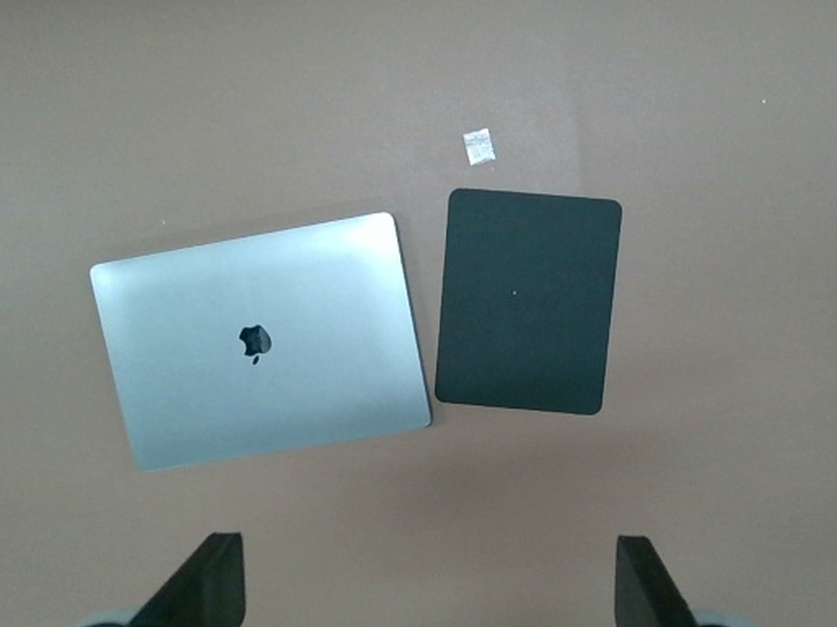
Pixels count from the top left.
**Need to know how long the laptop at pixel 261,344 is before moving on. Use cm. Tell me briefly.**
Best guess, 29.8 cm.

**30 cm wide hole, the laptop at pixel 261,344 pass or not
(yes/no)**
yes

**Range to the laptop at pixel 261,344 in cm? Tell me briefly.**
60.0 cm, roughly.

